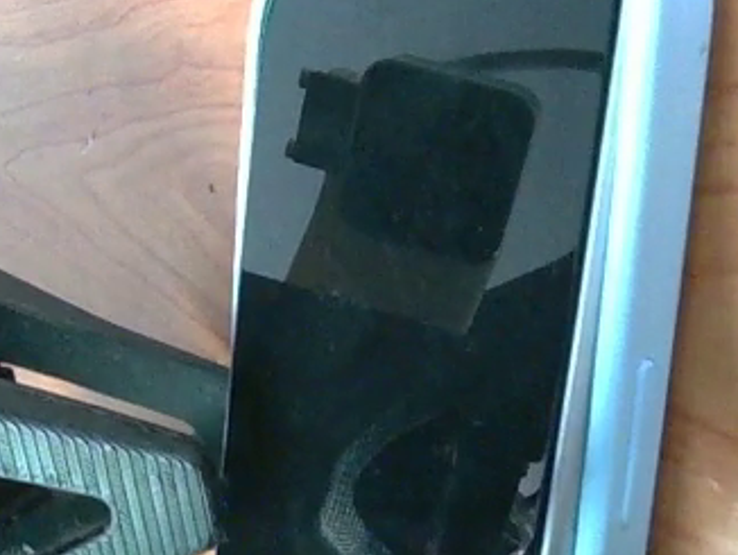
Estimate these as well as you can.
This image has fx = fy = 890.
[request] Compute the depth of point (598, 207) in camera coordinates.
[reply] 83 mm
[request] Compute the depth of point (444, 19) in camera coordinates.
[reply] 102 mm
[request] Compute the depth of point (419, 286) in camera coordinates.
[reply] 104 mm
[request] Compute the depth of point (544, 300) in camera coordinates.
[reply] 88 mm
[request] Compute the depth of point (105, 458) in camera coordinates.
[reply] 122 mm
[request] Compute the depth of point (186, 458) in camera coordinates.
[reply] 123 mm
